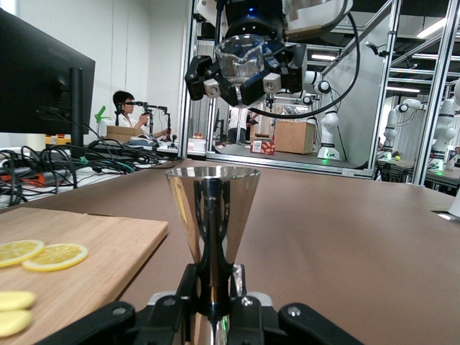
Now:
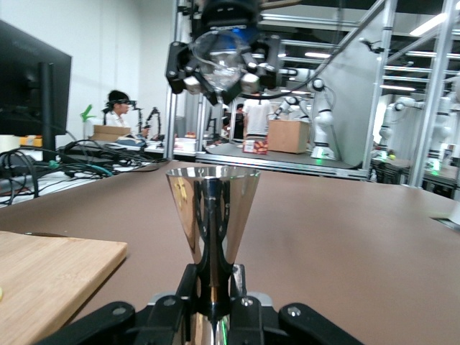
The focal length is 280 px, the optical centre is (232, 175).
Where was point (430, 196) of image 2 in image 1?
[431, 193]
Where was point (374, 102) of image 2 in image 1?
[380, 104]
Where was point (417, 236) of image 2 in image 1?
[416, 224]
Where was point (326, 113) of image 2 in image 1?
[332, 114]
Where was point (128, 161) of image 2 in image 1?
[146, 159]
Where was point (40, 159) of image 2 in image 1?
[68, 156]
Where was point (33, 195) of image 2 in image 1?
[72, 186]
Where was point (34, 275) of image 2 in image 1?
[104, 241]
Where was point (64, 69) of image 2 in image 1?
[90, 73]
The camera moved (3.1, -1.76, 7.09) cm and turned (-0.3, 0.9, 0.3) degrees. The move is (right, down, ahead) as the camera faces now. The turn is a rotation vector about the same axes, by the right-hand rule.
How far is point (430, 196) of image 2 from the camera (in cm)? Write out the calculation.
Same point in image 1: (431, 193)
Lens distortion: small
With the camera's turn undone = (431, 193) rotated by (0.3, -0.9, -0.3) degrees = (424, 190)
Parallax in x = 424 - 430 = -6 px, too small to triangulate
Depth ≈ 108.4 cm
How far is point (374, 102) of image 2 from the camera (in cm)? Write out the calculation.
Same point in image 1: (380, 104)
Lens distortion: small
With the camera's turn undone = (380, 104) rotated by (0.3, -0.9, -0.3) degrees = (374, 102)
Parallax in x = 374 - 374 = 0 px, too small to triangulate
Depth ≈ 189.1 cm
